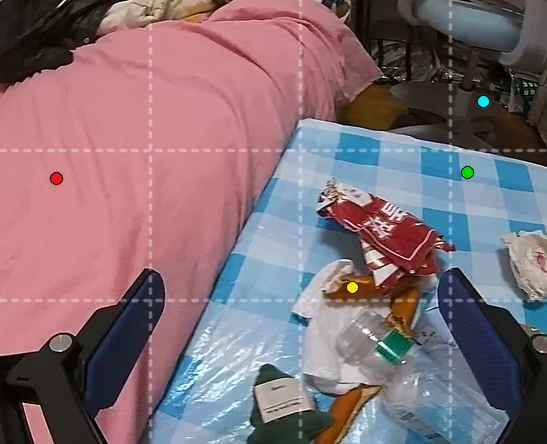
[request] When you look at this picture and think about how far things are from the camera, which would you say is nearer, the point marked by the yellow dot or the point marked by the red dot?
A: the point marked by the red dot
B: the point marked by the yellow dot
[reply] B: the point marked by the yellow dot
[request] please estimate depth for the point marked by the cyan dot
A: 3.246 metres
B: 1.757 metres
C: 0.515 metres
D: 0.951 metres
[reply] D: 0.951 metres
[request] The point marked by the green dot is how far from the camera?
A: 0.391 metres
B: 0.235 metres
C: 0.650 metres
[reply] A: 0.391 metres
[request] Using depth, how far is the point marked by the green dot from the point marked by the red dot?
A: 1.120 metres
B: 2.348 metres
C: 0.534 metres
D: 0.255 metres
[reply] C: 0.534 metres
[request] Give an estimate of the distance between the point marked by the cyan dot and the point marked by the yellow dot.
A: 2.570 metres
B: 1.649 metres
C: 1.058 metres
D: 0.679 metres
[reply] C: 1.058 metres
